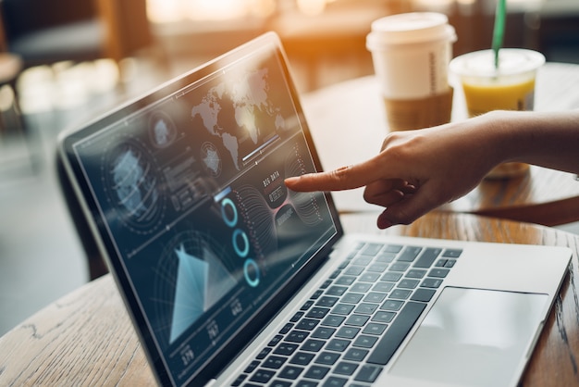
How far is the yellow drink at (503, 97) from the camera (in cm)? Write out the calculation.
Edge pixels: (465, 99), (534, 95)
Actual span ~ 10.6 cm
Span in pixels = sqrt((534 - 465)**2 + (99 - 95)**2) = 69 px
Focal length ~ 670 px
Distance = focal length * actual span / span in pixels = 670 * 10.6 / 69 = 102.9 cm
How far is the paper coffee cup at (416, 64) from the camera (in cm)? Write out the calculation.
Edge pixels: (410, 12), (410, 130)
Actual span ~ 19.2 cm
Span in pixels = 130 - 12 = 118 px
Distance = focal length * actual span / span in pixels = 670 * 19.2 / 118 = 109.0 cm
